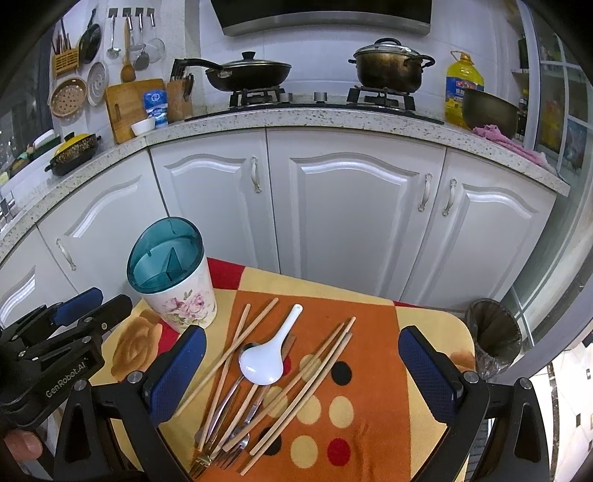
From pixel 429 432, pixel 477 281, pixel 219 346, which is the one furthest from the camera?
pixel 477 281

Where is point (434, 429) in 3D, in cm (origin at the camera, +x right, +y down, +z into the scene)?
(16.8, 20.6, 18.9)

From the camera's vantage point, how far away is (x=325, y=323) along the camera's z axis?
328mm

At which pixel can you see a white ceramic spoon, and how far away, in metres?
(263, 362), 0.259 metres

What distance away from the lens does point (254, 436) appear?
206 millimetres

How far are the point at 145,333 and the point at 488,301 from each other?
100.6 cm

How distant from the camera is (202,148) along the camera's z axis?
562 mm

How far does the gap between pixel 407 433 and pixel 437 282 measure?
59.7 centimetres

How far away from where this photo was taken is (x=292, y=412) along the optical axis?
9.02 inches

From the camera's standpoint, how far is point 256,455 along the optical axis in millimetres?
185

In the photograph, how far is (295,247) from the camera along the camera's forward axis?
734 millimetres

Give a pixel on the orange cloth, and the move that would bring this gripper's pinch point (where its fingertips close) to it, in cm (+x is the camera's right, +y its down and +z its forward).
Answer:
(371,334), offset (10.4, 6.6, 17.9)

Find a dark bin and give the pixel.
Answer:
(495, 337)

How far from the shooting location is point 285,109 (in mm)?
432

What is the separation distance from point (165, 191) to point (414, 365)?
87.8 centimetres

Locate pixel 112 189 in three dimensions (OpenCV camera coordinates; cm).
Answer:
(-56.9, -22.4, 49.5)

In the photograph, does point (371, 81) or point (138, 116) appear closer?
point (371, 81)

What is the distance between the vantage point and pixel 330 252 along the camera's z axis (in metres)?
0.709

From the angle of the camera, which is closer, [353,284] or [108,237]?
[108,237]

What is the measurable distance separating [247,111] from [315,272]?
552mm
